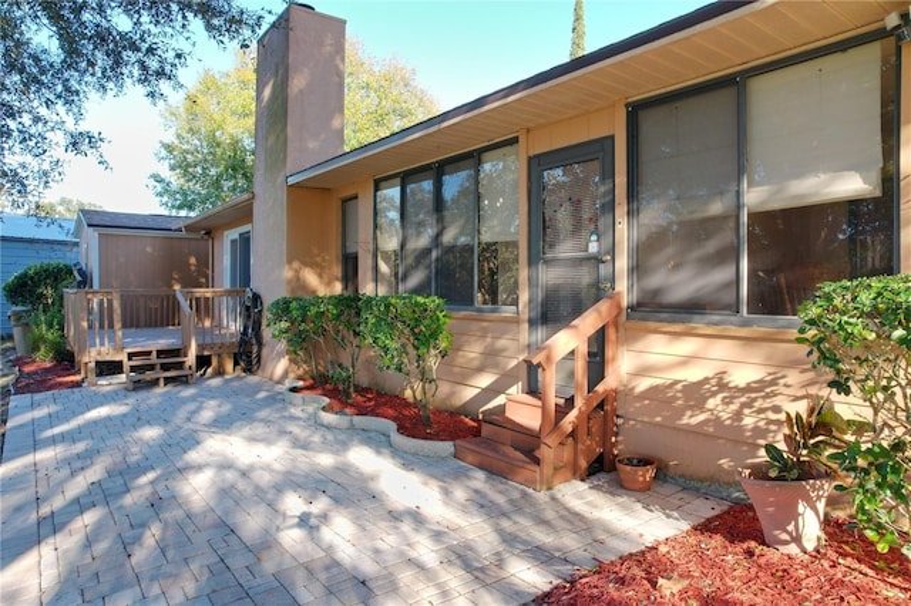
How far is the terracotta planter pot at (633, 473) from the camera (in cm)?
373.2
